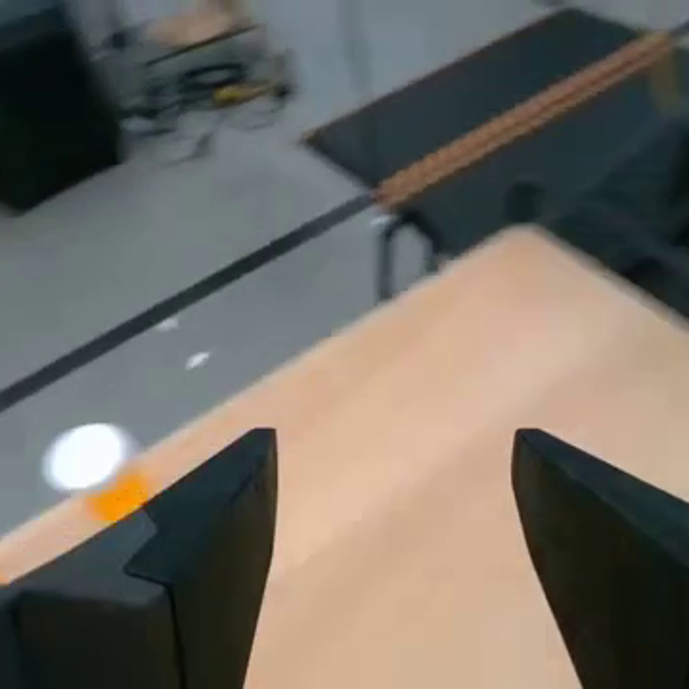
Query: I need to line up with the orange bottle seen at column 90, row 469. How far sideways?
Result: 9.5 cm left, roughly.
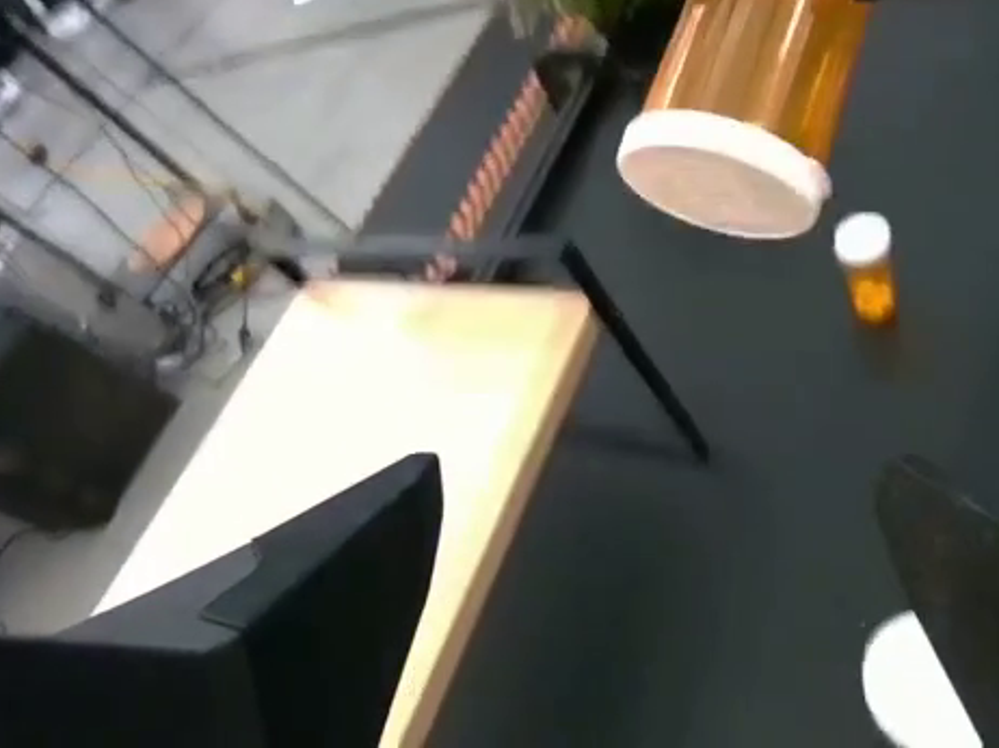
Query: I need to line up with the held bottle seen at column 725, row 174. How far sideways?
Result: 2.0 cm right, roughly.
